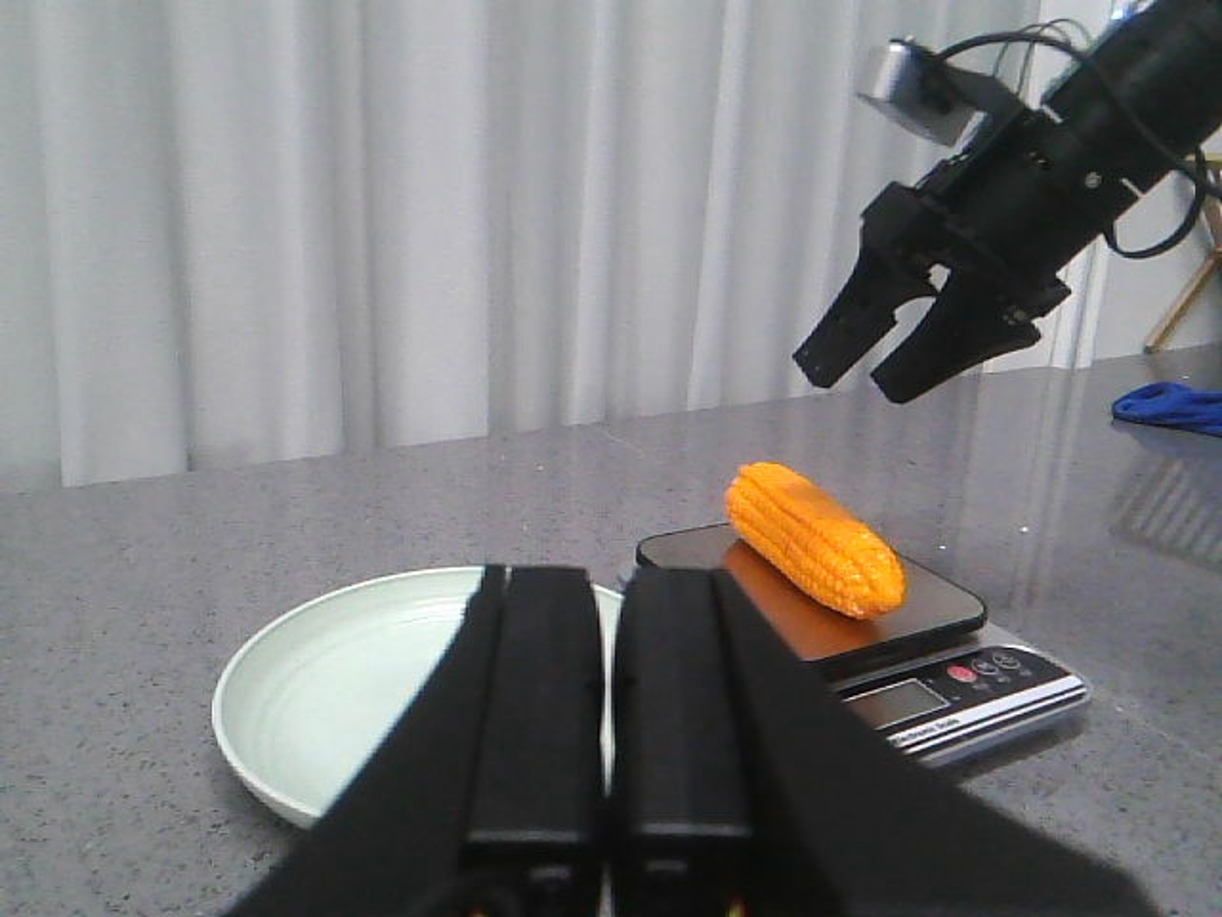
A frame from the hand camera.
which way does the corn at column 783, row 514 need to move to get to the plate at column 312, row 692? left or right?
Left

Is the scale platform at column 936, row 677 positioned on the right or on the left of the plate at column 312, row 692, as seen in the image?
Right

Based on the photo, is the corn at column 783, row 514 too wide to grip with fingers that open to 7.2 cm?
No

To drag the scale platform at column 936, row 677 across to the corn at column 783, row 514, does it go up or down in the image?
Up

